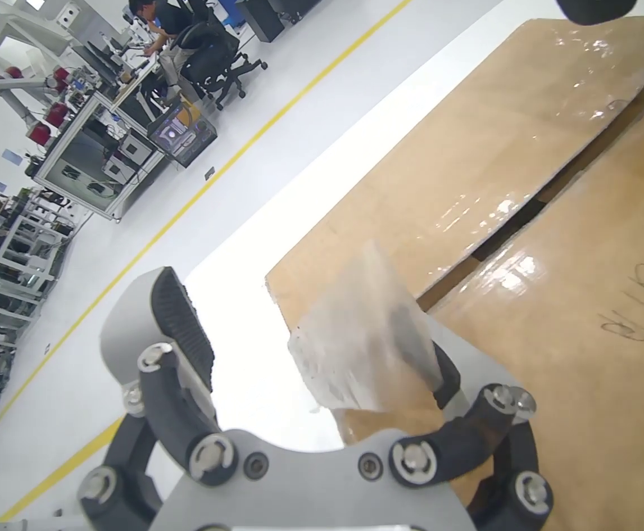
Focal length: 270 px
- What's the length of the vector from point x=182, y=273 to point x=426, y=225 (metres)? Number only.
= 1.95
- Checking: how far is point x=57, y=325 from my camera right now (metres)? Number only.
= 2.84
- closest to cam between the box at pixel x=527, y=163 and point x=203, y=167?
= box at pixel x=527, y=163
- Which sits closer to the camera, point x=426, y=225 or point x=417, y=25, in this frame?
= point x=426, y=225
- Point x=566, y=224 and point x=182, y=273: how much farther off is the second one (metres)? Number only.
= 1.70
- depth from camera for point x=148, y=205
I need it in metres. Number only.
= 2.81
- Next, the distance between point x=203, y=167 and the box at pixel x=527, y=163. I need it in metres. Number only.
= 2.73
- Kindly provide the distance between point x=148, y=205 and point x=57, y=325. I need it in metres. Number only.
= 1.78
